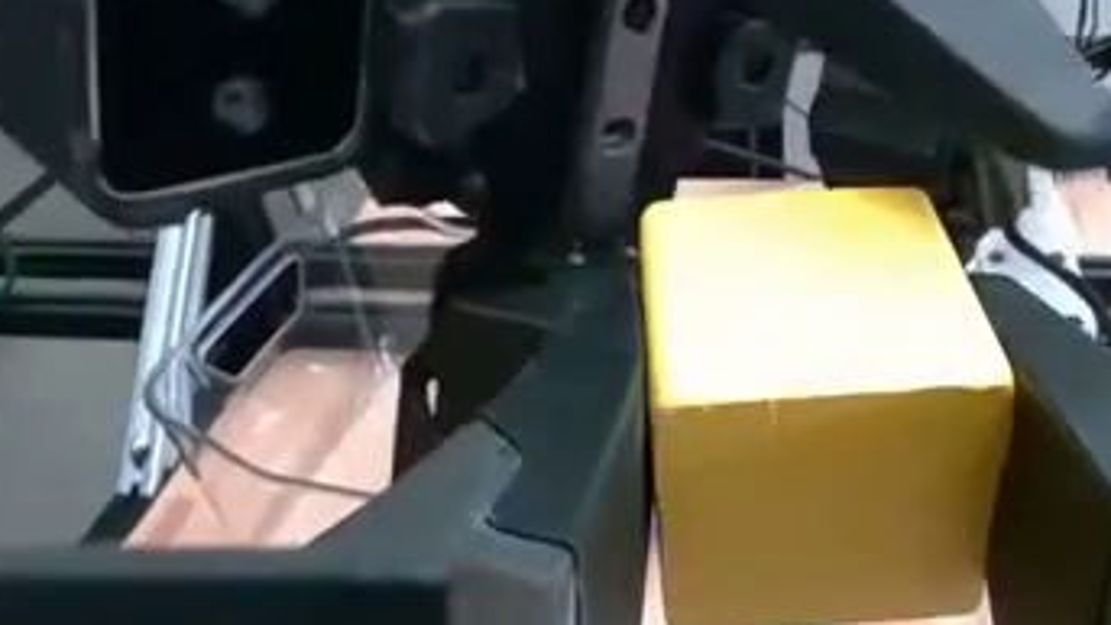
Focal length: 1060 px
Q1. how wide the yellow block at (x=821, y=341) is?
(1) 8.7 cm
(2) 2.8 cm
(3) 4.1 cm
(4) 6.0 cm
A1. 2

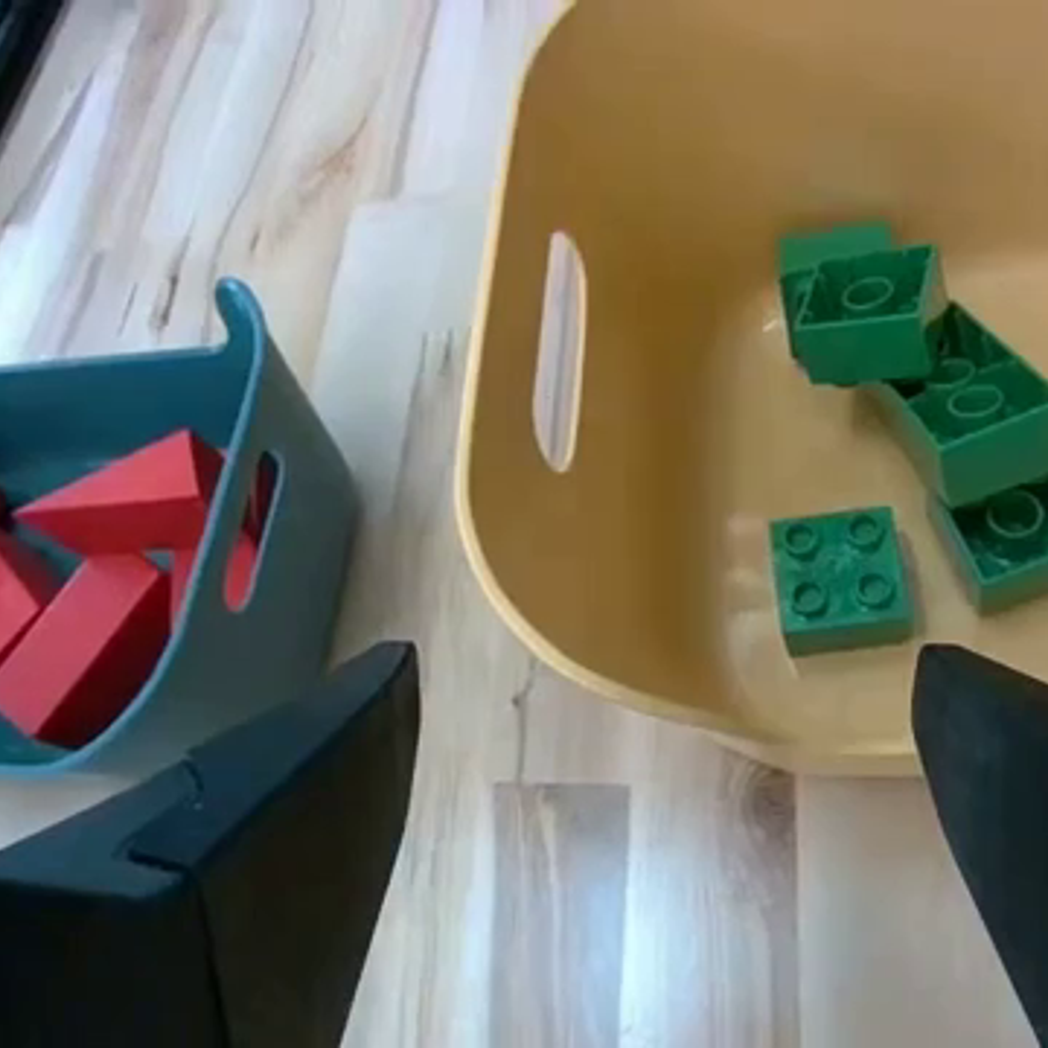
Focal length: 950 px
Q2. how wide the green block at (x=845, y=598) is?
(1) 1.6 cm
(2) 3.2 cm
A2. 2

